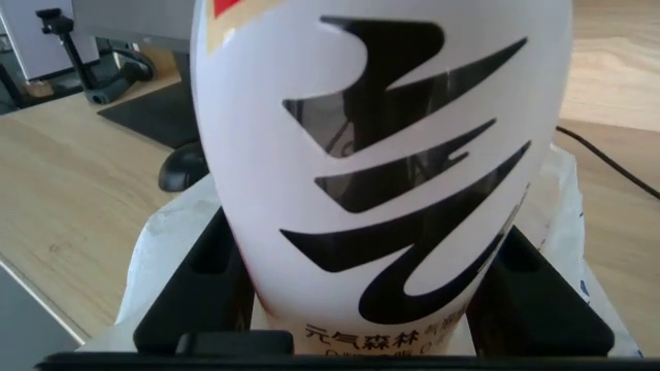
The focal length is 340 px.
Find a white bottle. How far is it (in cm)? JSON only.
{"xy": [382, 154], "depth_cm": 5.4}
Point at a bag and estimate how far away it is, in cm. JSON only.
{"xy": [165, 237], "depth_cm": 18.2}
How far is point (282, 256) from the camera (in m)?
0.069
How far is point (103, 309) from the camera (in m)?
0.251
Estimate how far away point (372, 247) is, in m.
0.063
